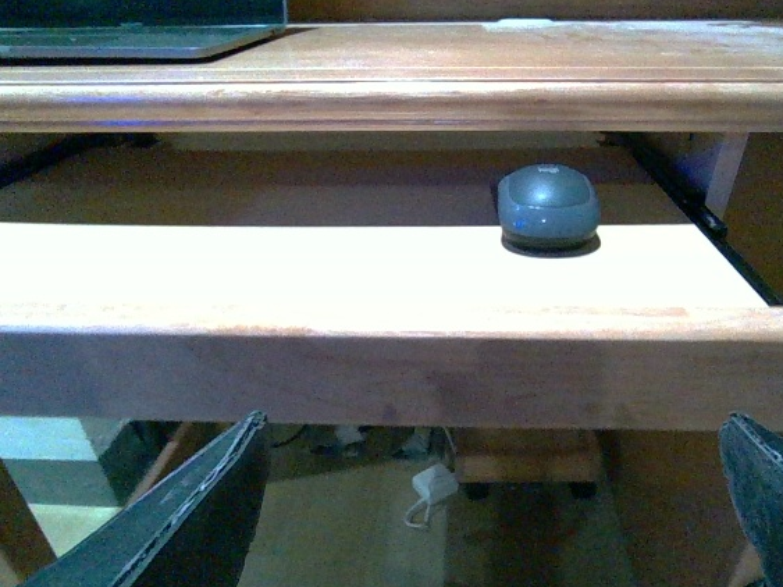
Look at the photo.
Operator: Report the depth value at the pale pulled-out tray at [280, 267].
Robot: 29.1 cm
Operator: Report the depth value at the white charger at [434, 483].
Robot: 101.2 cm
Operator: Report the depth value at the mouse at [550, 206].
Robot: 28.8 cm
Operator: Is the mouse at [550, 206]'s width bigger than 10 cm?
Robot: nope
